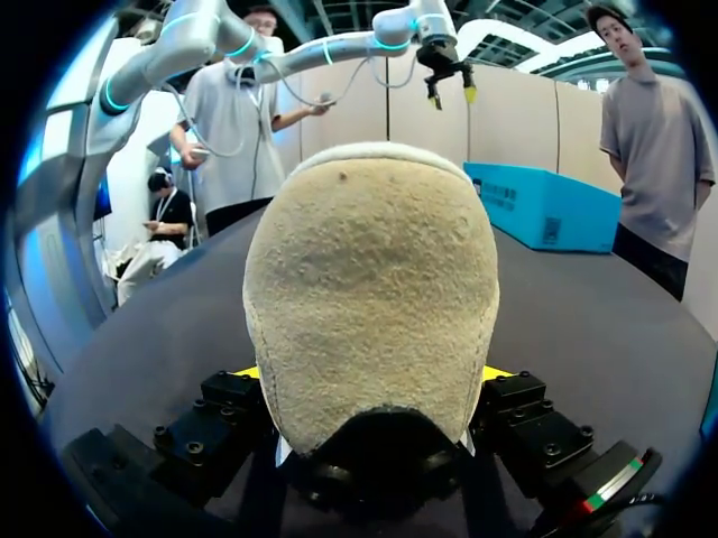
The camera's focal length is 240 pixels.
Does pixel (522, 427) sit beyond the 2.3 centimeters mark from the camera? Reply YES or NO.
YES
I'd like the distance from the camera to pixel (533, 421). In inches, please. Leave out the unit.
2.0
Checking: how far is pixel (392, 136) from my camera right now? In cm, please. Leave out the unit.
141.3
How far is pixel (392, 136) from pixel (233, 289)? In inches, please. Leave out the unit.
61.2
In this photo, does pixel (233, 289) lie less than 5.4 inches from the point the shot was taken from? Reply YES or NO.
NO
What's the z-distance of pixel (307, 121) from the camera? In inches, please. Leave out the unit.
61.2
